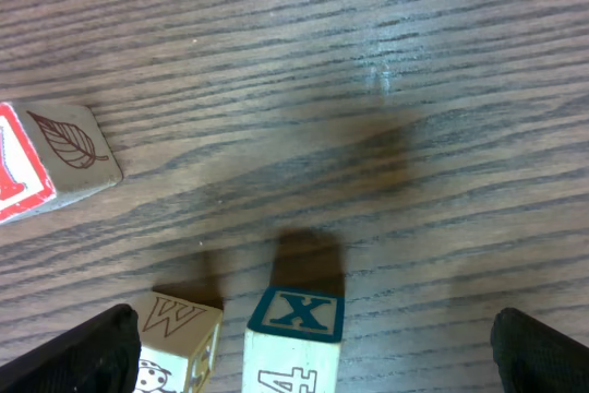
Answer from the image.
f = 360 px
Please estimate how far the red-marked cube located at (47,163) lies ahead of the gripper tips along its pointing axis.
roughly 2.5 centimetres
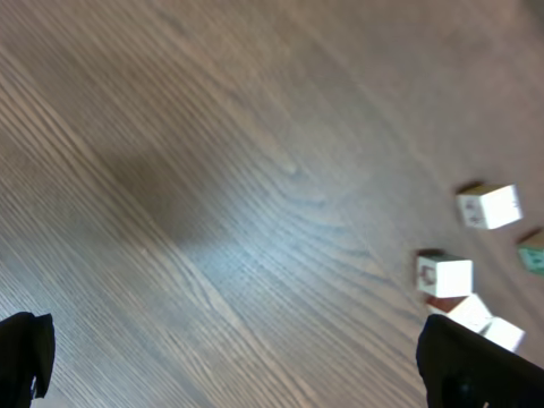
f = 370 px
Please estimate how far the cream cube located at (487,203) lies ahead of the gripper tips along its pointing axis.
roughly 21.1 centimetres
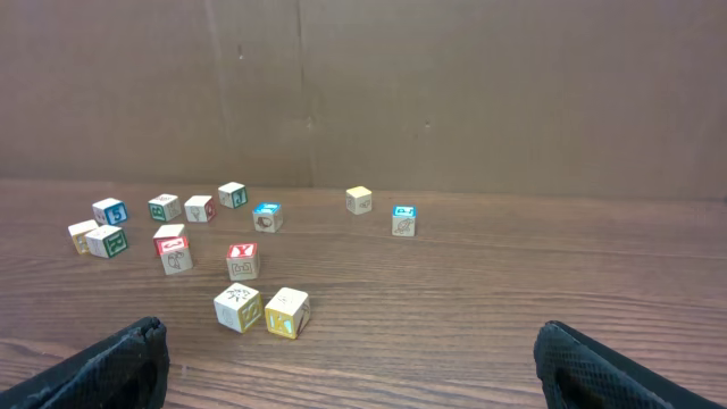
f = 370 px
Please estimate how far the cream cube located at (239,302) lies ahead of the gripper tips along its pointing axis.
roughly 19.5 centimetres
